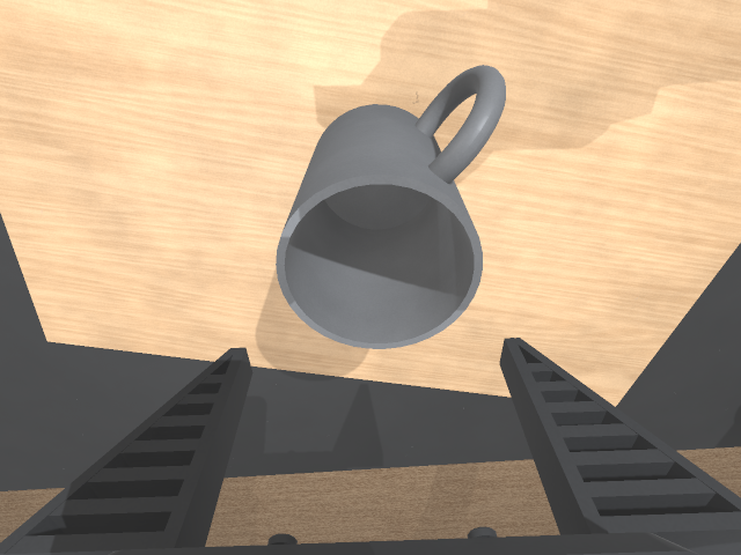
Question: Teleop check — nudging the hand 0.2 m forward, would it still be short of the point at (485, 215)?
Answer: No.

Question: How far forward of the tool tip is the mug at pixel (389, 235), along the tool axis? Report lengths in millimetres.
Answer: 113

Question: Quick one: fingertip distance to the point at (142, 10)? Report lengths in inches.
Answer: 7.4

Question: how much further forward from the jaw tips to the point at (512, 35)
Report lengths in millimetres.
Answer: 124

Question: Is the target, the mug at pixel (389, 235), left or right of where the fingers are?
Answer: right

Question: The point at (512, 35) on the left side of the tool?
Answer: No.

